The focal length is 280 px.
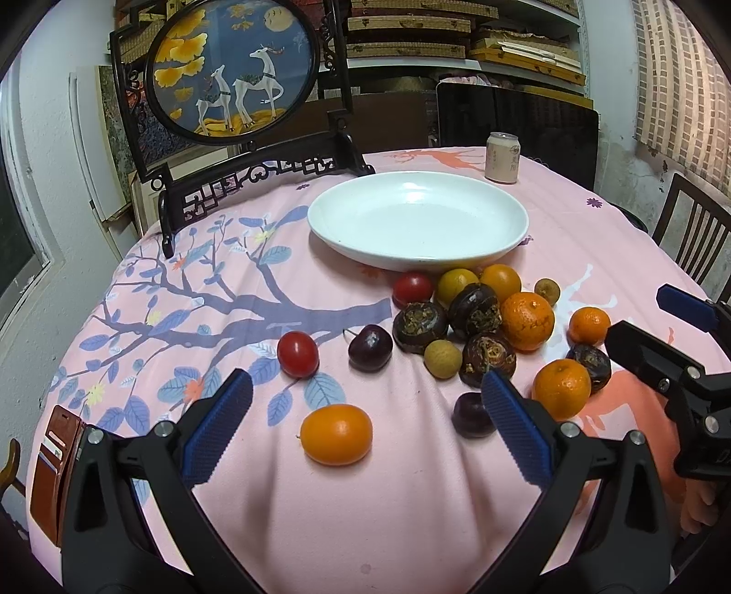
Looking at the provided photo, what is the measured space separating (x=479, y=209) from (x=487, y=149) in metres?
0.185

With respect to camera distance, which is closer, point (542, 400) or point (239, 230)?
point (542, 400)

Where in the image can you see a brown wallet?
[53, 466]

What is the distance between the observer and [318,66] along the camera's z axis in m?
0.383

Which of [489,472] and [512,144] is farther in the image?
[512,144]

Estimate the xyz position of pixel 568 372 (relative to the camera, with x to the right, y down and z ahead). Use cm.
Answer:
(12.1, 4.9, 13.1)

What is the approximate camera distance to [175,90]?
276 mm

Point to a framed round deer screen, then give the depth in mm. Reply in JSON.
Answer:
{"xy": [233, 69], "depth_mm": 312}

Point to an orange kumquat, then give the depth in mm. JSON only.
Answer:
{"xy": [337, 434], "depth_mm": 129}

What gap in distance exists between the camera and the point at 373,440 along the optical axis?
151 mm

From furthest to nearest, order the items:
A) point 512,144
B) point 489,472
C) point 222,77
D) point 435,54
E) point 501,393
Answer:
point 435,54, point 512,144, point 222,77, point 489,472, point 501,393

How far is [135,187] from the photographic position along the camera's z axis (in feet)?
3.114

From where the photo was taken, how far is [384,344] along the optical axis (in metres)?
0.184

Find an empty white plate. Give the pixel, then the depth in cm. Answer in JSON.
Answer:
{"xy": [418, 220], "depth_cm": 33.6}

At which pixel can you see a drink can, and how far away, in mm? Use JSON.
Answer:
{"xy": [501, 158], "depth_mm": 415}

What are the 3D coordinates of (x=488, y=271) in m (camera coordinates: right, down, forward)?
(0.101, -0.016, 0.216)

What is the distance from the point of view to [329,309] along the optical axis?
239 millimetres

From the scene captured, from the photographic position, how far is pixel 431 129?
3.493 feet

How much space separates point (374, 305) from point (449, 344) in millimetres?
81

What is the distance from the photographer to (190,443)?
0.060 meters

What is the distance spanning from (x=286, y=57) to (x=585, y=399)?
1.916ft

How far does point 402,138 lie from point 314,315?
1.107 metres
